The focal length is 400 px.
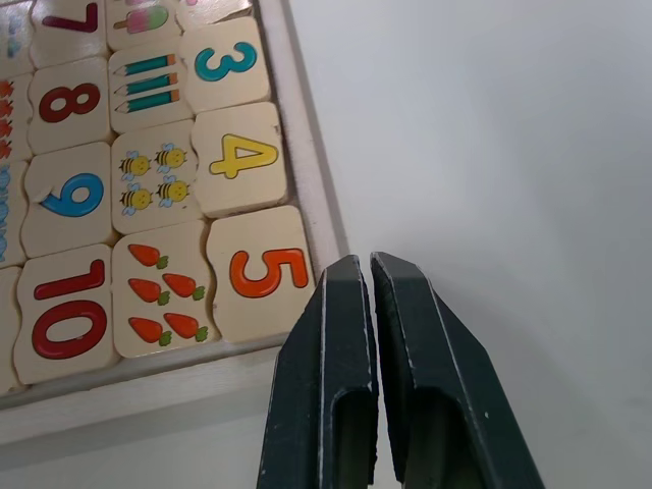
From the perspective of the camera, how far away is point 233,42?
0.443 feet

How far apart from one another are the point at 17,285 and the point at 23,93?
7.0cm

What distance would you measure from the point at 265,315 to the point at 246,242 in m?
0.02

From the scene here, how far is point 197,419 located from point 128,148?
0.08m

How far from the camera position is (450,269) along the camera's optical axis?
0.349 ft

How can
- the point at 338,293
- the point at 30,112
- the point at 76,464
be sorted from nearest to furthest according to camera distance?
the point at 338,293, the point at 76,464, the point at 30,112

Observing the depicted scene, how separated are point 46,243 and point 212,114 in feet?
0.21

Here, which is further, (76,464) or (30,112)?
(30,112)

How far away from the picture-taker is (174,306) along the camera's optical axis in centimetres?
10.7

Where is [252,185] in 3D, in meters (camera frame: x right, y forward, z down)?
(-0.021, 0.116, -0.016)

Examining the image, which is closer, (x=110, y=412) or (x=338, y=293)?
(x=338, y=293)

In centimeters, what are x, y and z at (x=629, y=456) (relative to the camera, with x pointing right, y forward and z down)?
(7.0, 8.9, 5.0)

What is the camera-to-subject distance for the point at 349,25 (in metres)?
0.14

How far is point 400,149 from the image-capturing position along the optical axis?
0.12 meters

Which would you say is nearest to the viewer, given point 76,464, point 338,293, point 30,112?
point 338,293

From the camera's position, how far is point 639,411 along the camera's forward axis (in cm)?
9.1

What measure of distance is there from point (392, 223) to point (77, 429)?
10.0cm

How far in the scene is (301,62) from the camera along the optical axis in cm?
13.2

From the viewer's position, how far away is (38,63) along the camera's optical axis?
0.14 metres

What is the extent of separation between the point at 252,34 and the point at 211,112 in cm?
3.3

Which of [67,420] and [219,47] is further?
[219,47]

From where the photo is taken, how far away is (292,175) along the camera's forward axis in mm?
119

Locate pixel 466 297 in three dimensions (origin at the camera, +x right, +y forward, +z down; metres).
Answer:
(0.037, 0.104, 0.015)
